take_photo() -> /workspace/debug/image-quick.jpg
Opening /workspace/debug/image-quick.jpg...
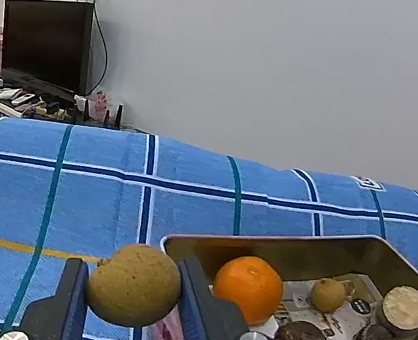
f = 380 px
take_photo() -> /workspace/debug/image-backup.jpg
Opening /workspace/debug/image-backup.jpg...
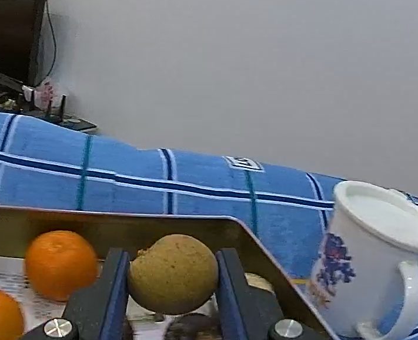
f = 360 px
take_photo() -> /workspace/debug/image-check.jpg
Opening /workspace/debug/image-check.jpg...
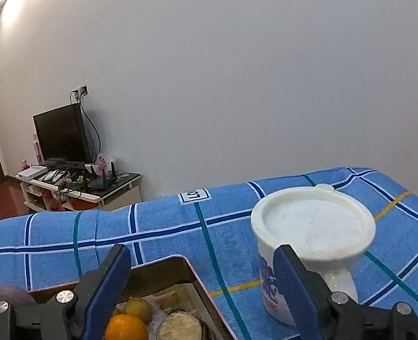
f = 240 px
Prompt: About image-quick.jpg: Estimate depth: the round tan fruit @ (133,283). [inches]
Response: 4.0

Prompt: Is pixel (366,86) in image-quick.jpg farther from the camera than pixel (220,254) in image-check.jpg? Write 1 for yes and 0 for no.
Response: 1

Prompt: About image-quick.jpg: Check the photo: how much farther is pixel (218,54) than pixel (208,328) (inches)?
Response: 51.8

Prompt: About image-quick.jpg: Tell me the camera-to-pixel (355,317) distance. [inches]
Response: 10.5

